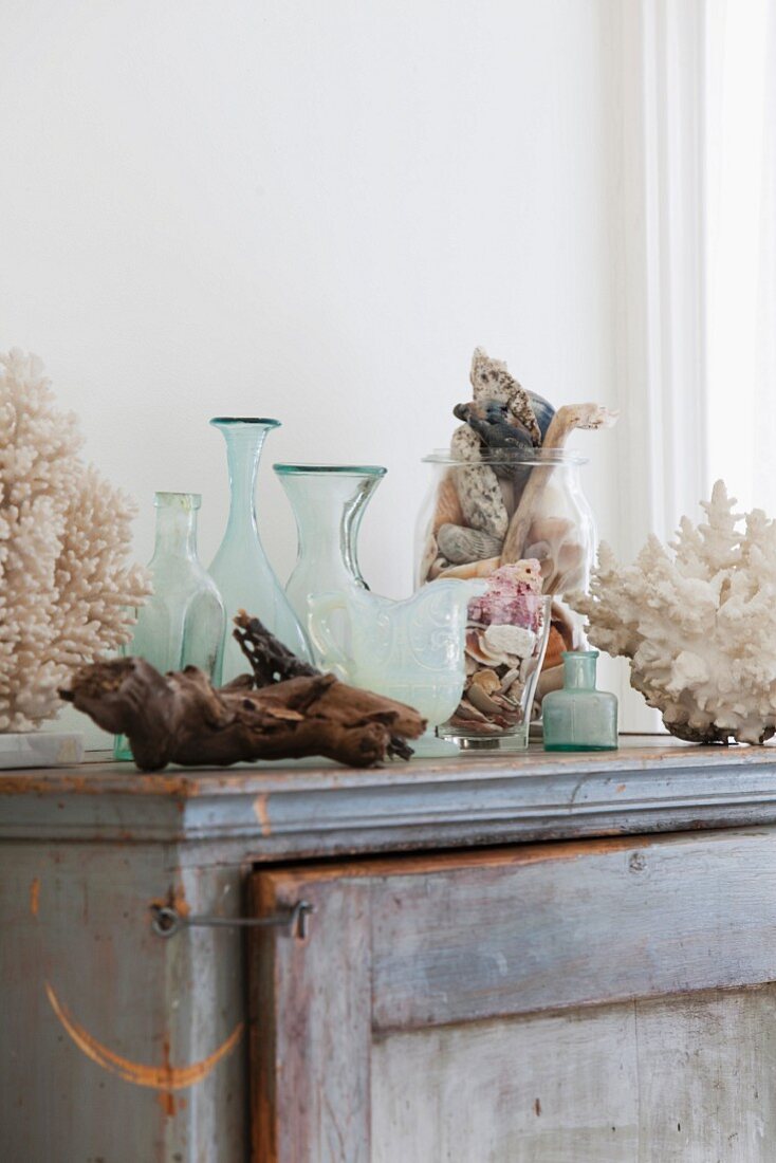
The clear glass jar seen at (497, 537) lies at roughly 1.61 meters from the camera.
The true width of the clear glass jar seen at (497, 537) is 0.13 meters.
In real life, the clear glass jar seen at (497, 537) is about 0.23 meters long.
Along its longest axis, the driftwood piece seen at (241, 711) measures 0.21 meters.
